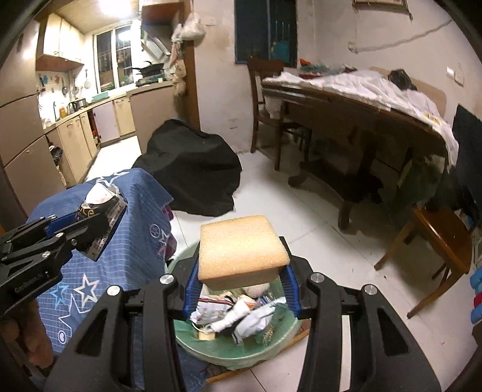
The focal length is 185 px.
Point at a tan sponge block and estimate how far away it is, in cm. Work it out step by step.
Pixel: (241, 250)
Edge pixels: (198, 260), (283, 245)
Span in pixels = sqrt((283 - 198)^2 + (260 - 245)^2) = 86 px
Real span: about 4.4 cm
Depth = focal length * real span / span in pixels = 185 * 4.4 / 86 = 9.5 cm
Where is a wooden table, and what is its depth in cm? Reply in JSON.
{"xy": [361, 112], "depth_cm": 41.5}
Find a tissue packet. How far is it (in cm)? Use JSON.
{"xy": [102, 208], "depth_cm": 12.2}
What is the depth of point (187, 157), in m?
1.154
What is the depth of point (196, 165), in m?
1.203
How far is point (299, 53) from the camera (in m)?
1.526
